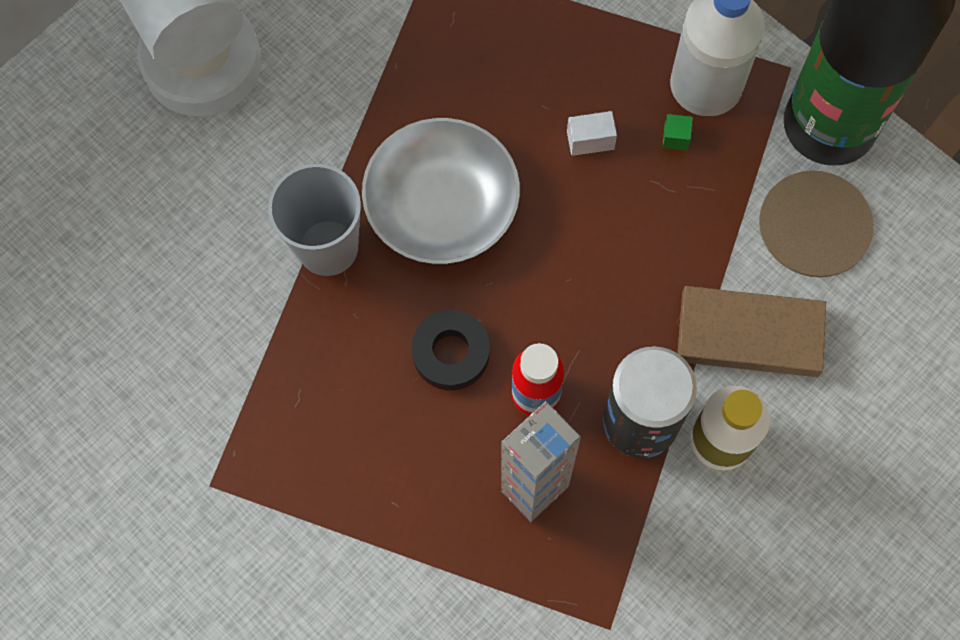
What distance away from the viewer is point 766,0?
206.1cm

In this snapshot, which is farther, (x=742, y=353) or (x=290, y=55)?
(x=290, y=55)

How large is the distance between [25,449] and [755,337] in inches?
25.34

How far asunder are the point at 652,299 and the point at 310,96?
375 mm

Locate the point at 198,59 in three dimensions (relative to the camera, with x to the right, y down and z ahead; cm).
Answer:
(-24.8, -22.9, 122.5)

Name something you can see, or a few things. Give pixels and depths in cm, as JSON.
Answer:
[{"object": "bowl", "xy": [440, 190], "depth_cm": 127.7}, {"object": "box", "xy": [752, 331], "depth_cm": 121.5}]

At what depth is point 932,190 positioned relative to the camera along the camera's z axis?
1.276 metres

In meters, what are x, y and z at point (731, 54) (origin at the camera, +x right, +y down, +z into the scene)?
(0.216, -0.228, 1.193)

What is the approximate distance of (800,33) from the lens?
204.3cm

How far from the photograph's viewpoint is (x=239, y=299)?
1.253 meters

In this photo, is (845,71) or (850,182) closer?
(845,71)

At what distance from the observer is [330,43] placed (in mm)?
1331

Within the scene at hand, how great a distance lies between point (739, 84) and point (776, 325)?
222 millimetres

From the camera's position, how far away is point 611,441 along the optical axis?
119.8 centimetres

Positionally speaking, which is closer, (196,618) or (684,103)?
(196,618)

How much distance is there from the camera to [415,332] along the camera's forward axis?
122.0 cm

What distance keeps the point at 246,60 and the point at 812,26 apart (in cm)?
105.3

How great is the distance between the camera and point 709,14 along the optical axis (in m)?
1.182
